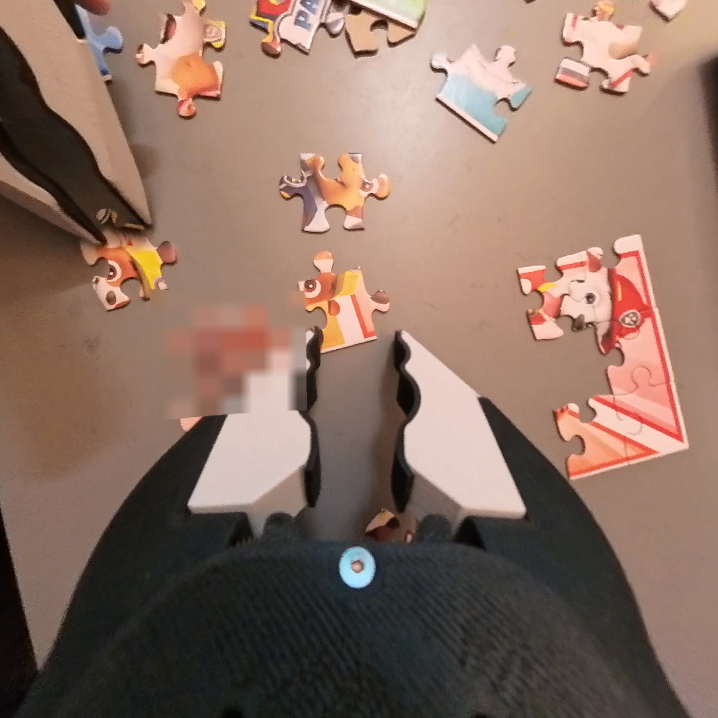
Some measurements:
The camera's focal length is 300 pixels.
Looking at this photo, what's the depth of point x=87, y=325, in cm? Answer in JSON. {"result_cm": 15.5}
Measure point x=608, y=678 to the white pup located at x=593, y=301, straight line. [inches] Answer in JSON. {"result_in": 6.6}
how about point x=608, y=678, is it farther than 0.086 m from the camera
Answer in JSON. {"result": false}
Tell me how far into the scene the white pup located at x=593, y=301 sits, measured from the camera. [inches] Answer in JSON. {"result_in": 6.3}
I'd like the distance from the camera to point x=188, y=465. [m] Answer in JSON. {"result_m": 0.071}
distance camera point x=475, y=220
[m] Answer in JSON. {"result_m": 0.158}
